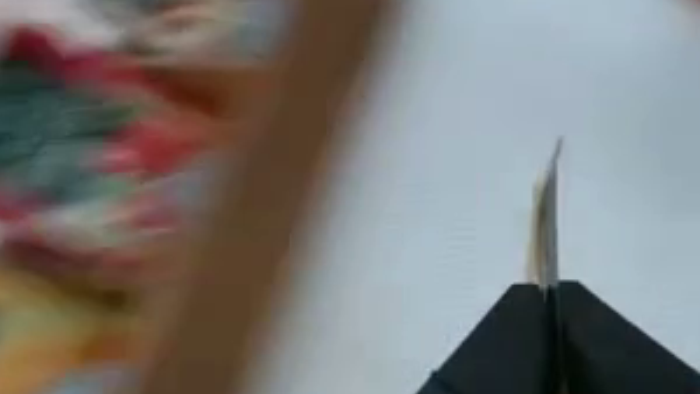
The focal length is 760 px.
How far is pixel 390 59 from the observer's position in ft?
0.98

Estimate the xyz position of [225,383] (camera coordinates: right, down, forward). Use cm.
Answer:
(-3.7, 5.7, 24.0)

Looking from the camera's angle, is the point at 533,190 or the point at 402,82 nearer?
the point at 533,190

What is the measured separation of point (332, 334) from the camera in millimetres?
247

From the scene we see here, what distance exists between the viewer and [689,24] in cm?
24.8

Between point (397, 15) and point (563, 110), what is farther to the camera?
point (397, 15)

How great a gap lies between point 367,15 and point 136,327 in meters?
0.15

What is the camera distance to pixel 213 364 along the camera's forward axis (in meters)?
0.23

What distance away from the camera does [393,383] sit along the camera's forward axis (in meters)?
0.23

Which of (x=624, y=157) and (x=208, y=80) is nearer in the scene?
(x=624, y=157)

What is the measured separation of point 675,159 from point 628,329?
0.16m

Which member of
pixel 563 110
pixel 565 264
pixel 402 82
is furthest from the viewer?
pixel 402 82

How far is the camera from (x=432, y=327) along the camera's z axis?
23.3 centimetres

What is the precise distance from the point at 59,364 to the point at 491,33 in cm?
18.2

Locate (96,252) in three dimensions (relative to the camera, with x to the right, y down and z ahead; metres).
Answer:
(-0.075, 0.017, 0.244)

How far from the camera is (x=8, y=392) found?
231mm

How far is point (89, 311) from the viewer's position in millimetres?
241

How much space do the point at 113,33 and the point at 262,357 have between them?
0.12m

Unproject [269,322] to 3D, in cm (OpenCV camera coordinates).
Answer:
(-2.5, 4.1, 25.6)

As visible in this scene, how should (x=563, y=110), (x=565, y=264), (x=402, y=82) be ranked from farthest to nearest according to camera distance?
(x=402, y=82), (x=563, y=110), (x=565, y=264)

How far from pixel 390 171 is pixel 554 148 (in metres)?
0.06

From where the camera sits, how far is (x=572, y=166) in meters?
0.24

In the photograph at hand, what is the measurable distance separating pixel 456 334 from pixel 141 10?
15.9 cm
